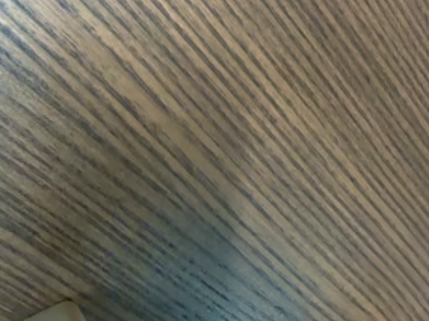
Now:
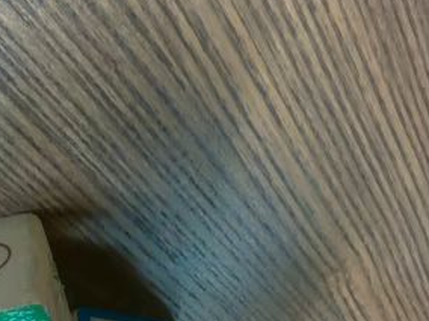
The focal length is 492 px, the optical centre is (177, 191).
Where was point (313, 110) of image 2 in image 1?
[295, 200]
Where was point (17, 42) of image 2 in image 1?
[37, 203]
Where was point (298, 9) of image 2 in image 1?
[261, 124]
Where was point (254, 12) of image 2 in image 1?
[225, 135]
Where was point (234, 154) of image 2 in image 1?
[235, 252]
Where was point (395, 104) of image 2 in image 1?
[365, 179]
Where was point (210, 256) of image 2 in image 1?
out of view
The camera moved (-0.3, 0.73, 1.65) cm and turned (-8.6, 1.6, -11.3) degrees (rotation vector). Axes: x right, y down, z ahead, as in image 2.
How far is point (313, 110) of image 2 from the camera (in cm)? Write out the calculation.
Match in image 1: (295, 200)
Lens distortion: small
With the camera's turn undone = (295, 200) rotated by (8.6, -1.6, 11.3) degrees = (284, 148)
Disparity in y = 148 - 110 = 38 px
Pixels from centre = 148 - 191 = -43 px
Depth = (focal length * move down - pixels from centre * move ahead) / disparity = (492 * 0.73 - (-43) * 1.65) / 38 = (359.16 - (-70.95)) / 38 = 430.11 / 38 = 11.3 cm
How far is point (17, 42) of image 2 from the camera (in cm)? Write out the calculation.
Match in image 1: (37, 203)
Lens distortion: small
With the camera's turn undone = (37, 203) rotated by (8.6, -1.6, 11.3) degrees = (28, 99)
Disparity in y = 99 - 42 = 57 px
Pixels from centre = 99 - 191 = -92 px
Depth = (focal length * move down - pixels from centre * move ahead) / disparity = (492 * 0.73 - (-92) * 1.65) / 57 = (359.16 - (-151.8)) / 57 = 510.96 / 57 = 9.0 cm
